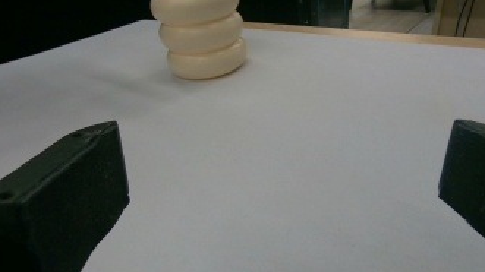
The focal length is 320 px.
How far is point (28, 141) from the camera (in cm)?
31.2
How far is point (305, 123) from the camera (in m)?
0.276
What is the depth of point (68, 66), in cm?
50.0
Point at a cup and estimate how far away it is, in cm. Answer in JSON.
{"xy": [201, 31], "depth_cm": 35.2}
